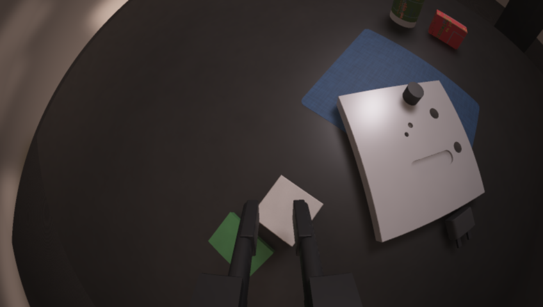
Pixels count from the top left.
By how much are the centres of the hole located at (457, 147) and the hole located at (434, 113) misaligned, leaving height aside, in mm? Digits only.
57
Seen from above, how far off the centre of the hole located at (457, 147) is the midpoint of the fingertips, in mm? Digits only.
243
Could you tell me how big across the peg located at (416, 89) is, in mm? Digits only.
25
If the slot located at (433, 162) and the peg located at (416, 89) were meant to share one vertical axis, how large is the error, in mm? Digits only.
91
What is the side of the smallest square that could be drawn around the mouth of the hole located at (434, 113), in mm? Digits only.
16
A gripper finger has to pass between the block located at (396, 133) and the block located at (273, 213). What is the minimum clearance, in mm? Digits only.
56
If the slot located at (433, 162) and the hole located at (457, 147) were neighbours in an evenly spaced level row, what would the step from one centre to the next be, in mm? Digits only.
54
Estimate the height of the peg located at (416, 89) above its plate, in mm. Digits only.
20
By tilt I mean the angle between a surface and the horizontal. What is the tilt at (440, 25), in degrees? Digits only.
90
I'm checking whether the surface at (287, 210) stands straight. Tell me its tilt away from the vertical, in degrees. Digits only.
90
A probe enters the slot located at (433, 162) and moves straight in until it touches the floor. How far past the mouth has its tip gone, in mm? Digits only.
3
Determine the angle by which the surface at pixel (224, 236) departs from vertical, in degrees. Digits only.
76
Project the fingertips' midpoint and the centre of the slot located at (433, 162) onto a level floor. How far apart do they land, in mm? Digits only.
189
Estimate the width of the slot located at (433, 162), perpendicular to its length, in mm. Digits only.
19
